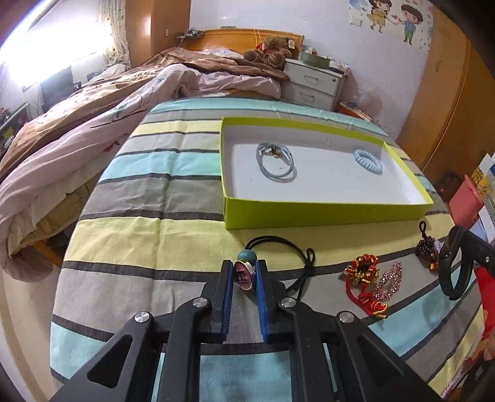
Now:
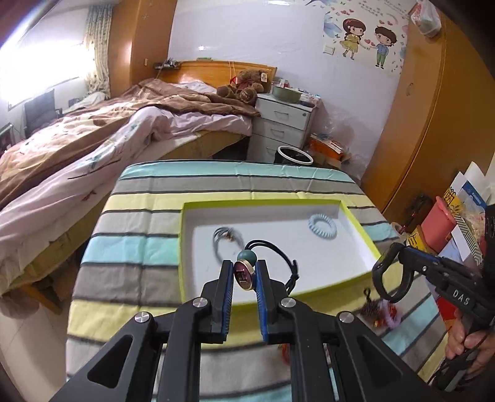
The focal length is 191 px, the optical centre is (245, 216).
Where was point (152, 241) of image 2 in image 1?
[184, 155]
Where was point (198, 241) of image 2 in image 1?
[239, 155]
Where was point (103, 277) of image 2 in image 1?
[119, 191]
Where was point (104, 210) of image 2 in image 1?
[130, 137]
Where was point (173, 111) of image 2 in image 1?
[200, 69]
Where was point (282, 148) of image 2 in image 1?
hidden
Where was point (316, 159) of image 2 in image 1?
hidden
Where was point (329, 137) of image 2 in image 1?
[358, 106]
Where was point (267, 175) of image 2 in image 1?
[306, 115]
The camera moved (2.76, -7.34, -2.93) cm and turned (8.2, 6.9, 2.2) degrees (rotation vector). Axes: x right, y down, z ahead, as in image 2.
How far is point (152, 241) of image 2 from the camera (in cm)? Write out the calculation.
Same point in image 1: (184, 155)
Lens distortion: too large to triangulate
Depth by eye: about 23.6 cm
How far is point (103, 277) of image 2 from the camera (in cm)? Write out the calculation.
Same point in image 1: (119, 191)
Lens distortion: too large to triangulate
Depth by eye: about 17.6 cm
